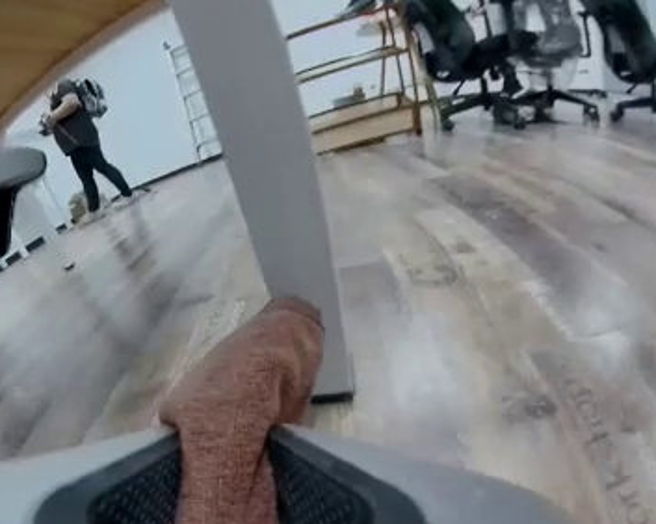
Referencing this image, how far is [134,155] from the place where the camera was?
363.3 centimetres

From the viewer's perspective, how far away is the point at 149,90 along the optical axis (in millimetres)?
3239

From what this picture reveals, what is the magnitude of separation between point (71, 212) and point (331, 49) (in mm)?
4082

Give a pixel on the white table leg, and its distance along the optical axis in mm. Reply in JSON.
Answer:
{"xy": [231, 144], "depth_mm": 149}

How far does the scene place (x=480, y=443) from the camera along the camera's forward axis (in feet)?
0.656

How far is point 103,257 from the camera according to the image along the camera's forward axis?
2.931ft

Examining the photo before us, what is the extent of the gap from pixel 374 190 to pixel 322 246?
0.667 meters

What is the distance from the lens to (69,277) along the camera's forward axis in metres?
0.777

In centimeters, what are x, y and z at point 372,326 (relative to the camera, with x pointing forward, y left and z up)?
(34.0, -5.5, -7.5)

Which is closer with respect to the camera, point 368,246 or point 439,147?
point 368,246

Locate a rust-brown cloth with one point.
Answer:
[235,459]

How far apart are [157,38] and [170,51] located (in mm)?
301

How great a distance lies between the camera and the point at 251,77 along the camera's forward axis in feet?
0.433

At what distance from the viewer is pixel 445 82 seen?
1.451 m

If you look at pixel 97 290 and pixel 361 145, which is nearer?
pixel 97 290

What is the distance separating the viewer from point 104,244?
107.9cm

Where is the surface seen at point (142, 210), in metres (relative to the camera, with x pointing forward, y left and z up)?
(1.638, 1.251, 0.385)

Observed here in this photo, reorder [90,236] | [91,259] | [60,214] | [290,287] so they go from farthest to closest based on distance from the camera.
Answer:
[60,214]
[90,236]
[91,259]
[290,287]

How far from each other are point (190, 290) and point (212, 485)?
490 mm
